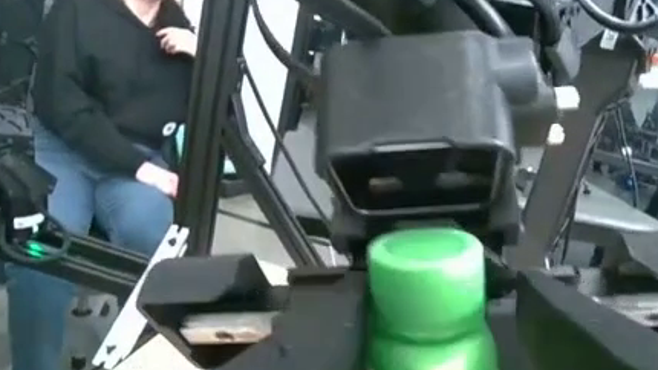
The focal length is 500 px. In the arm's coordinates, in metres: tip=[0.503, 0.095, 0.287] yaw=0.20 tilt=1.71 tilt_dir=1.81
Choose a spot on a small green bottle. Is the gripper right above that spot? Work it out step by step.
Small green bottle: pixel (432, 346)
Where the gripper would land: (451, 286)
Offset right in the picture ~ -0.003 m
Offset up in the picture ~ -0.017 m
Picture right, in the arm's axes = (cos(yaw), sin(yaw)) = (cos(0.20), sin(0.20)) = (0.980, 0.199)
Picture up, in the arm's axes = (-sin(yaw), cos(yaw)) = (-0.199, 0.980)
Move = offset right * picture right + offset up * picture up = -0.003 * (0.980, 0.199) + (-0.017) * (-0.199, 0.980) = (0.000, -0.017) m
Goal = tip + move = (0.503, 0.095) + (0.000, -0.017) = (0.503, 0.078) m
Length of the move = sqrt(0.000**2 + (-0.017)**2) = 0.017 m
Lined up (within 0.02 m)? 0.017 < 0.02, so yes
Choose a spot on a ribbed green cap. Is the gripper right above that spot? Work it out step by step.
Ribbed green cap: pixel (426, 265)
Where the gripper would land: (451, 286)
Offset right in the picture ~ -0.008 m
Offset up in the picture ~ -0.017 m (measured parallel to the ground, though from here the point appears above the landing spot)
Picture right, in the arm's axes = (cos(yaw), sin(yaw)) = (cos(0.20), sin(0.20)) = (0.980, 0.199)
Picture up, in the arm's axes = (-sin(yaw), cos(yaw)) = (-0.199, 0.980)
Move = offset right * picture right + offset up * picture up = -0.008 * (0.980, 0.199) + (-0.017) * (-0.199, 0.980) = (-0.004, -0.018) m
Goal = tip + move = (0.503, 0.095) + (-0.004, -0.018) = (0.499, 0.077) m
Length of the move = sqrt((-0.004)**2 + (-0.018)**2) = 0.018 m
Lined up (within 0.02 m)? 0.018 < 0.02, so yes
